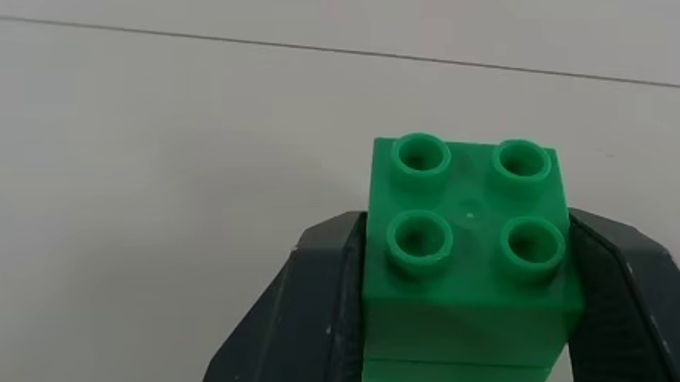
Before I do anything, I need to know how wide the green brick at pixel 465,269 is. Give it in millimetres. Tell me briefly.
To grasp the green brick at pixel 465,269, the gripper must open about 28 millimetres.
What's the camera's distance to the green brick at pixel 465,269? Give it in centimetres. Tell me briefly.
The distance between the lens and the green brick at pixel 465,269 is 9 centimetres.
